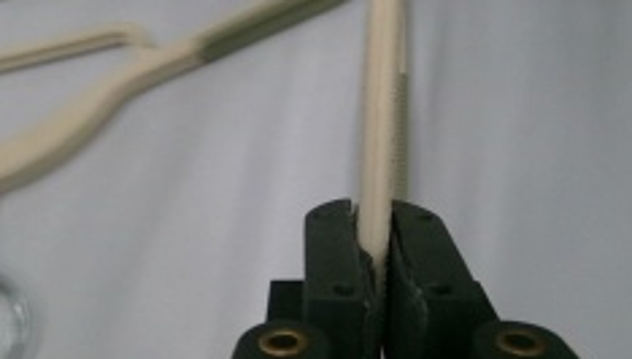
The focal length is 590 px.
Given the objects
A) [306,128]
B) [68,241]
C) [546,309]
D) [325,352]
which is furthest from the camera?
[306,128]

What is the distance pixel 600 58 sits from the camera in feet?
0.847

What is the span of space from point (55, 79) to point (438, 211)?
178mm

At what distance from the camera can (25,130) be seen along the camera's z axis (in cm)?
24.9

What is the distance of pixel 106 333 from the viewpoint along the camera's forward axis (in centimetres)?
20.8

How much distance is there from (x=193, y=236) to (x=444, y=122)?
0.112 m

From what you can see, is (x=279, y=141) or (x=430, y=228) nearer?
(x=430, y=228)

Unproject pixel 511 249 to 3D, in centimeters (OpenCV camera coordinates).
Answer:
(7.3, 2.6, 21.7)

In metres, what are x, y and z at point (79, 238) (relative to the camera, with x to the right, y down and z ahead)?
(-0.092, 0.023, 0.226)

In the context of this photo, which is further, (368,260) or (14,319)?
(14,319)

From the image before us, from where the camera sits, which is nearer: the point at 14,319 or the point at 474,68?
the point at 14,319

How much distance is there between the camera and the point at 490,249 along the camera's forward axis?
0.713ft

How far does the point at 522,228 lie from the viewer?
0.221 meters

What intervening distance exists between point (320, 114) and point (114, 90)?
0.090 m

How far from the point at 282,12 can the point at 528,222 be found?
14.4 cm

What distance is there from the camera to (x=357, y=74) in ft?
0.852

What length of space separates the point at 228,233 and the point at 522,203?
11.4cm

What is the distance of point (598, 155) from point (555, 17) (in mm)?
73

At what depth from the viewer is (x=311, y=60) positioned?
0.866ft

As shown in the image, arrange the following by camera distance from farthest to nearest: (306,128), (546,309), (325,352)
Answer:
(306,128) → (546,309) → (325,352)

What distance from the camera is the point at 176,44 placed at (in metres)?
0.269

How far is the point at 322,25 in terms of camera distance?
27.3 centimetres

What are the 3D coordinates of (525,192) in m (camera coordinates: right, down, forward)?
(0.081, 0.005, 0.228)
